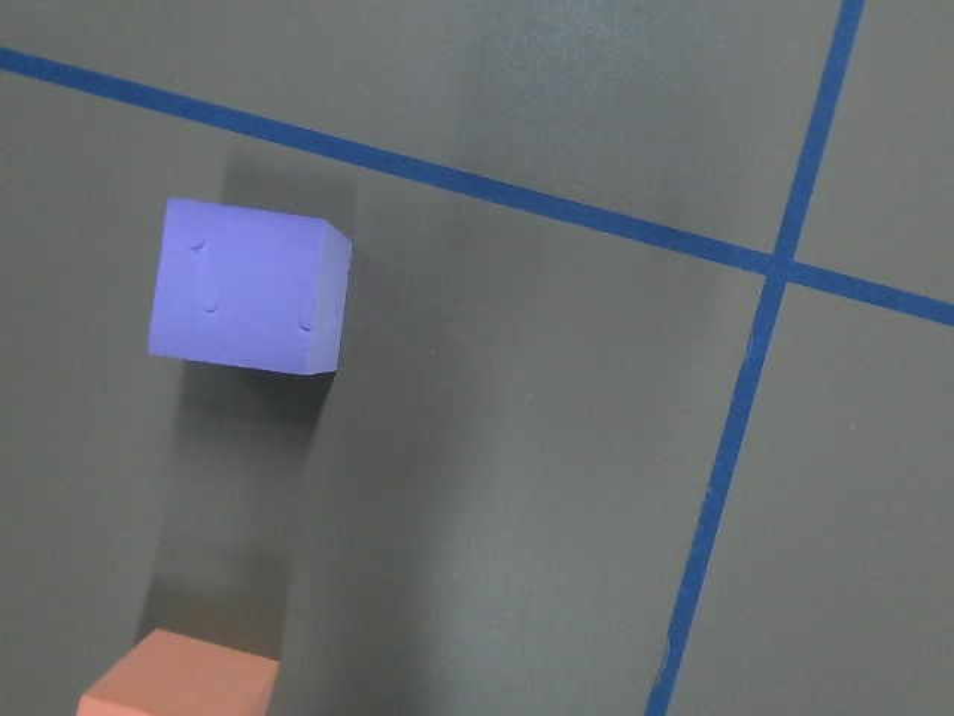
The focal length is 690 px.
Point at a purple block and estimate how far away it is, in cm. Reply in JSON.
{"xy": [254, 279], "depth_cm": 26.3}
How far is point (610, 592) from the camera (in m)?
0.327
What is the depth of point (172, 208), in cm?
26.2
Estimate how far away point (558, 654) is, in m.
0.328
